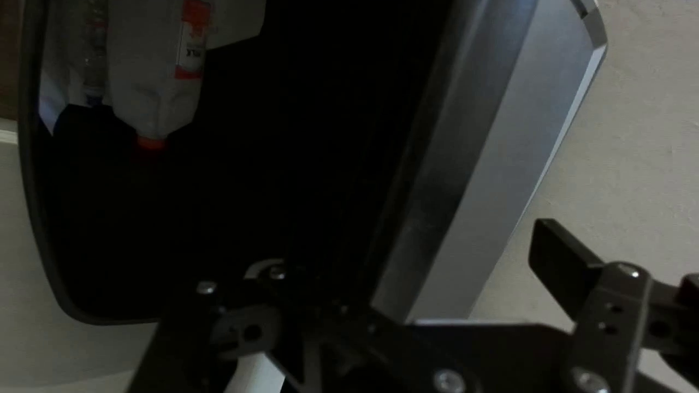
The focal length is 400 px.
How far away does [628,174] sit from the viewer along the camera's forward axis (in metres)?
0.505

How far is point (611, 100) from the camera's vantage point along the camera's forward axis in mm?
525

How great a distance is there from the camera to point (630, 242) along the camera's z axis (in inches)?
19.54

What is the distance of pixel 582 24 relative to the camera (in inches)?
17.38

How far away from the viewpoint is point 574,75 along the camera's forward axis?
0.468 m

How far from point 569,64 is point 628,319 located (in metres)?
0.446

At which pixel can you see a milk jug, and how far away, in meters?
(159,93), 0.537 meters

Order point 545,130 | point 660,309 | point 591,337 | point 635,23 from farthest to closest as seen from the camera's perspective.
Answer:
point 635,23 > point 545,130 > point 660,309 > point 591,337

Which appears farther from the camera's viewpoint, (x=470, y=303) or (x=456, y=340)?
(x=470, y=303)

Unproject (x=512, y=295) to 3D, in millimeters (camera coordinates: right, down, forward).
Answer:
(237, 144, 590)

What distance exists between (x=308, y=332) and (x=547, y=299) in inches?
21.75

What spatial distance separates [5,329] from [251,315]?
1.004 ft

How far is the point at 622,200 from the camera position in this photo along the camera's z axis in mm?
507

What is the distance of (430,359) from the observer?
74 millimetres

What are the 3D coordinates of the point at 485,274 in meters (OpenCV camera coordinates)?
(0.176, 0.101, 0.526)

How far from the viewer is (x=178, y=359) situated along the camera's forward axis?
0.272ft

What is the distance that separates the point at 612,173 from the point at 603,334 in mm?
522

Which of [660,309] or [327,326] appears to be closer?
[327,326]
